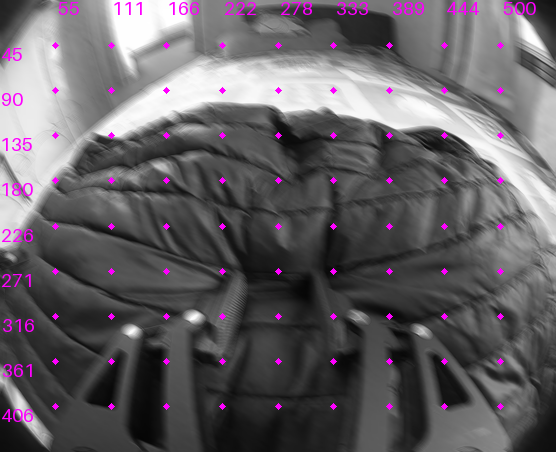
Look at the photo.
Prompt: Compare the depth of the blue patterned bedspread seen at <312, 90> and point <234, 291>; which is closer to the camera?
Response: Point <234, 291>

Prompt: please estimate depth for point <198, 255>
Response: 0.114m

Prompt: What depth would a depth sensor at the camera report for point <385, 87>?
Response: 0.389m

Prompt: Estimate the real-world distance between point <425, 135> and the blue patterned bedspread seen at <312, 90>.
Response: 0.284m

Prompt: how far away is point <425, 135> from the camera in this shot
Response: 0.161m

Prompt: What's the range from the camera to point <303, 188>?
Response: 0.132m

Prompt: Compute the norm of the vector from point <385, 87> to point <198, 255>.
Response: 0.535m

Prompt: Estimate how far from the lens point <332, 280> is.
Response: 0.114m

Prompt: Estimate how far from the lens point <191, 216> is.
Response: 0.115m

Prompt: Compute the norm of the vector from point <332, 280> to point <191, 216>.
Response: 0.087m

